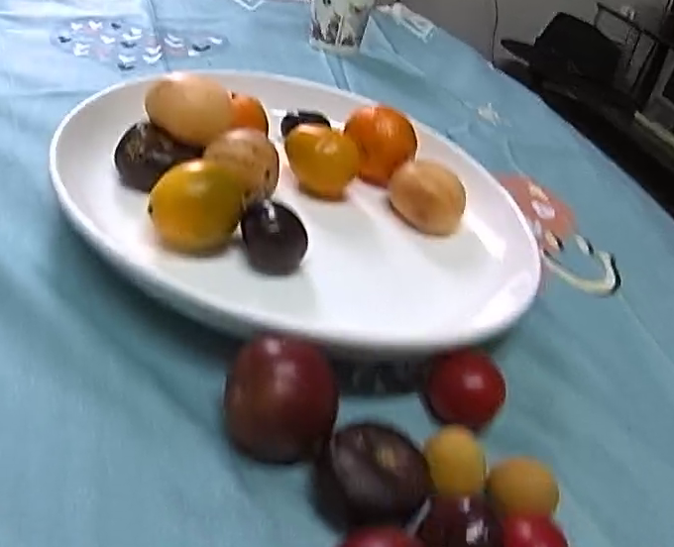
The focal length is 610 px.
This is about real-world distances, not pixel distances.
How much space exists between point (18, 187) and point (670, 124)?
170.8 centimetres

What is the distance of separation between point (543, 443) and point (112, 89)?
296 mm

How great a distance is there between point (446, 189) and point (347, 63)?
0.30 meters

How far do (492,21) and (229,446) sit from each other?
58.50 inches

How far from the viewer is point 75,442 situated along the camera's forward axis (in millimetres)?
183

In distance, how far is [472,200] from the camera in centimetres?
37.3

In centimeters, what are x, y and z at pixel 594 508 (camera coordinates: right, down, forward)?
(11.6, 9.3, 23.4)

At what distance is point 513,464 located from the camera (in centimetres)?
21.2

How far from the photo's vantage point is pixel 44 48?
469 millimetres

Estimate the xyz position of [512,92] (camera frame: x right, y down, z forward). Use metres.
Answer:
(0.202, -0.204, 0.643)

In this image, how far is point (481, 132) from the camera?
526 millimetres

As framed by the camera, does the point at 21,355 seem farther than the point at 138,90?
No

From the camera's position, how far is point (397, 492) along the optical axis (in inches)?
7.41

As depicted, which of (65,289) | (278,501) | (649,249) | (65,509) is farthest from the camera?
(649,249)

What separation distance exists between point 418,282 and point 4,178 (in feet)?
0.74

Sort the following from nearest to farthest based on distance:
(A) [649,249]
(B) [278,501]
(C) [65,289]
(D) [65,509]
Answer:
(D) [65,509] < (B) [278,501] < (C) [65,289] < (A) [649,249]

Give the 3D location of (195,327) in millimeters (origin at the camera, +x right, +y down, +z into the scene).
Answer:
(-58, 22, 244)

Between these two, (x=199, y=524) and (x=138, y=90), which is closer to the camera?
(x=199, y=524)

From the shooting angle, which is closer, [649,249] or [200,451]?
[200,451]

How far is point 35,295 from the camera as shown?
23.0 cm

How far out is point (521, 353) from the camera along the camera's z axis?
0.30 meters

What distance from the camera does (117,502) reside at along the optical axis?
6.69 inches

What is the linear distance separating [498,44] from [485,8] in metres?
0.11
